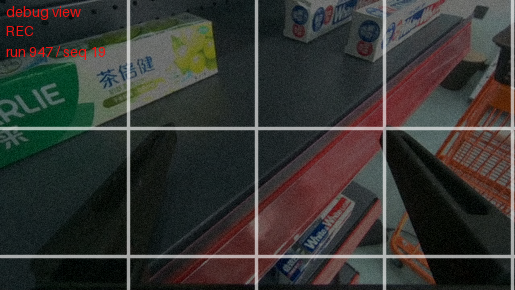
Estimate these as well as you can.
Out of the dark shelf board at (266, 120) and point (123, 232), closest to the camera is point (123, 232).
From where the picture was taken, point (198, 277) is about 5 inches away.
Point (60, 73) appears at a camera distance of 7 inches.
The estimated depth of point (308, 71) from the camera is 11 inches.
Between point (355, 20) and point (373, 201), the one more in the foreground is point (355, 20).
